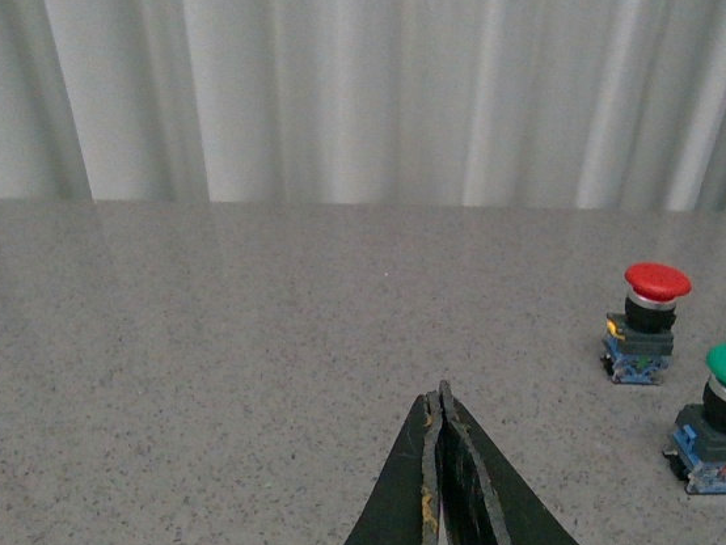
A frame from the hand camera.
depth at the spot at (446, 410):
9.0 centimeters
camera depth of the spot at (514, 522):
6.5 centimeters
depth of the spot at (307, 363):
36.4 centimeters
